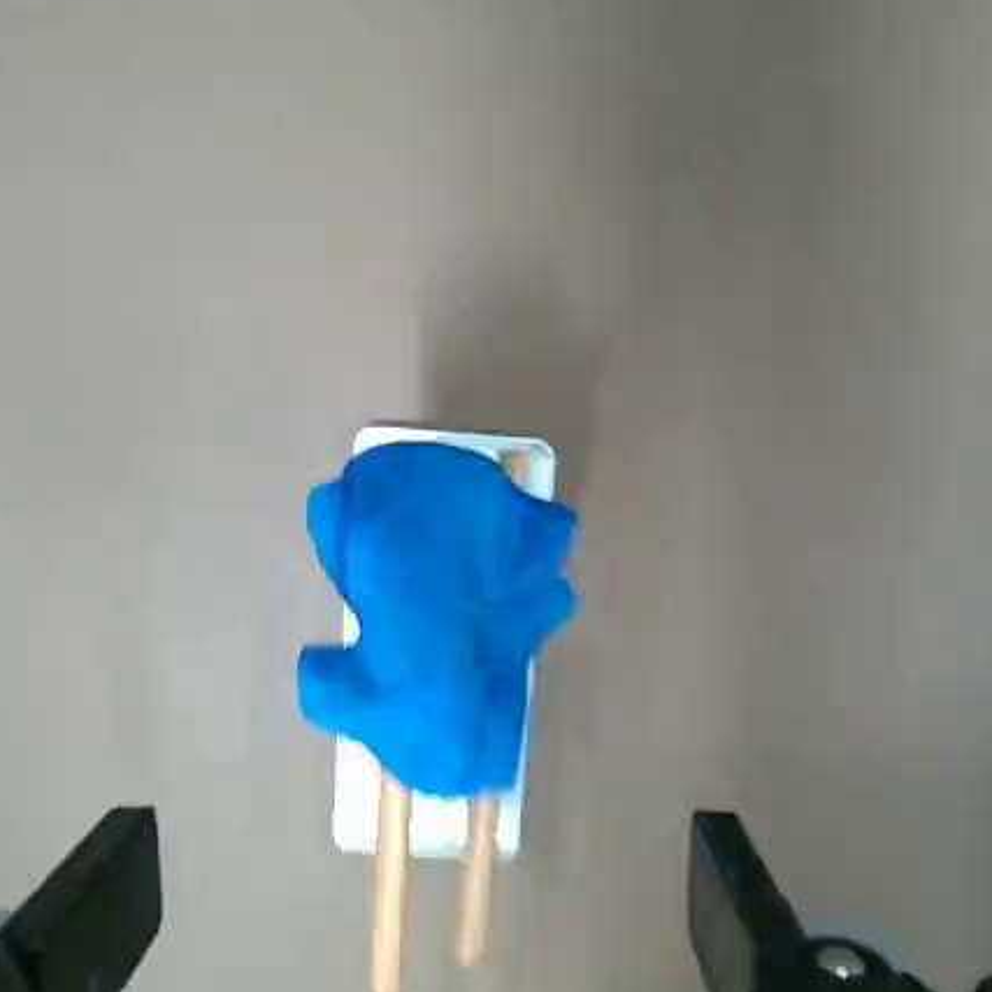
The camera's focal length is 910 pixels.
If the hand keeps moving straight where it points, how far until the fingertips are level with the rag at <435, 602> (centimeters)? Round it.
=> About 17 cm
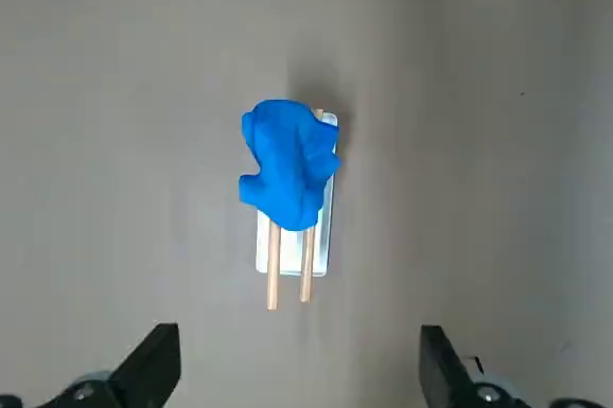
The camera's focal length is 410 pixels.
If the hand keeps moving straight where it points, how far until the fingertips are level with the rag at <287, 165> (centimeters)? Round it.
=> About 27 cm
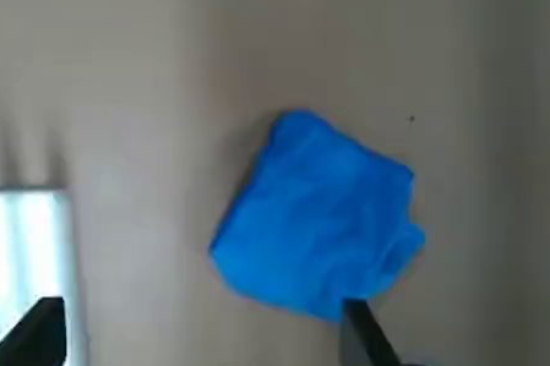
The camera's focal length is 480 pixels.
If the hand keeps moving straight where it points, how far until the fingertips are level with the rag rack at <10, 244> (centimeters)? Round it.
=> About 18 cm
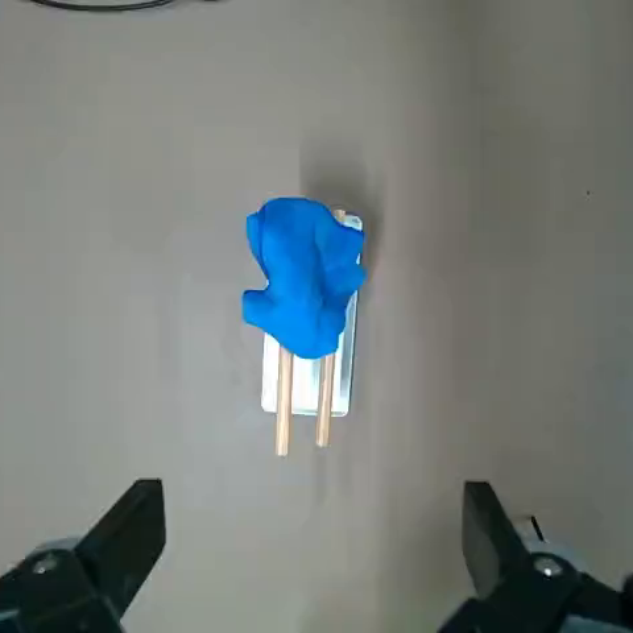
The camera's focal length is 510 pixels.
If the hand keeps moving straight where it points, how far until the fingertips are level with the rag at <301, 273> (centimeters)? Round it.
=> About 28 cm
